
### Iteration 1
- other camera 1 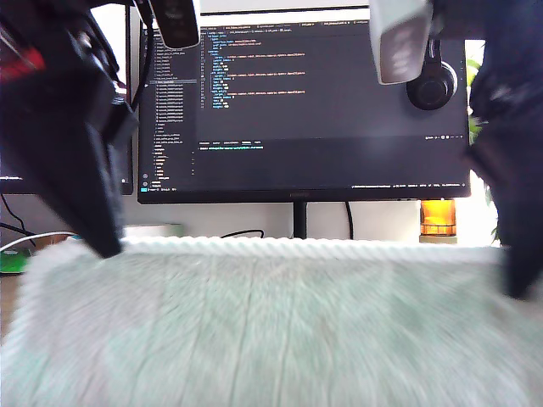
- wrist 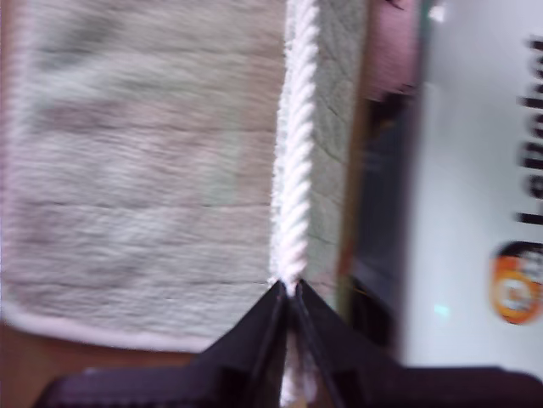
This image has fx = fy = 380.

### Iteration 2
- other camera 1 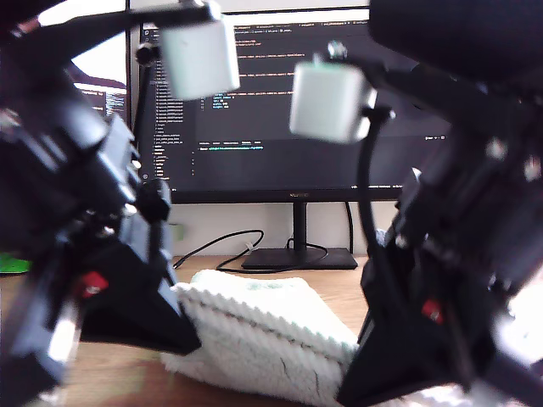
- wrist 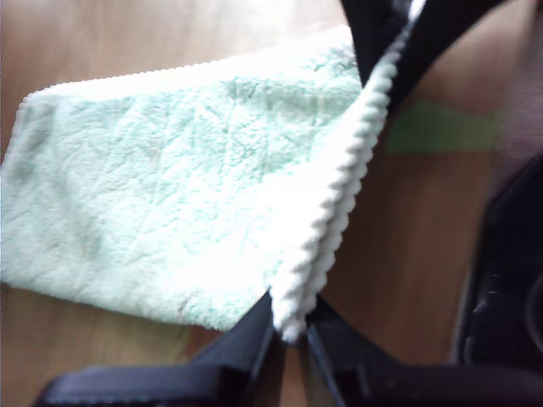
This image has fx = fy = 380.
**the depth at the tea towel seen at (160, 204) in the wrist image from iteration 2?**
The depth is 20.3 cm.

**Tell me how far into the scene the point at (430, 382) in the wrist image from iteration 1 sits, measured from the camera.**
5.4 cm, roughly.

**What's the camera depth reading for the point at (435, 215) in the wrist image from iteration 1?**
Around 22.4 cm.

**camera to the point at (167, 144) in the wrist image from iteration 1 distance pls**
The point at (167, 144) in the wrist image from iteration 1 sits about 20.3 cm away.

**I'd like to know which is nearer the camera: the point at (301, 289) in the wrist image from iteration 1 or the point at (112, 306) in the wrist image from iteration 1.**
I'd say the point at (301, 289) in the wrist image from iteration 1.

